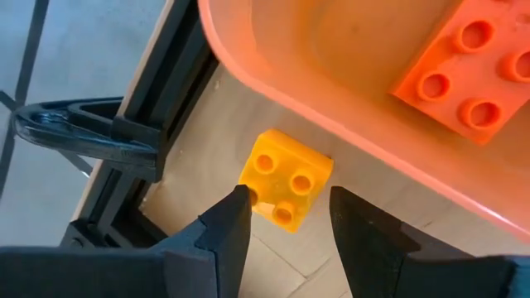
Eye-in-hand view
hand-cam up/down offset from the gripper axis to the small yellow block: Up: 1 cm
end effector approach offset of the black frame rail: 2 cm
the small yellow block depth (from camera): 10 cm
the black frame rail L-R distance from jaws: Left: 5 cm
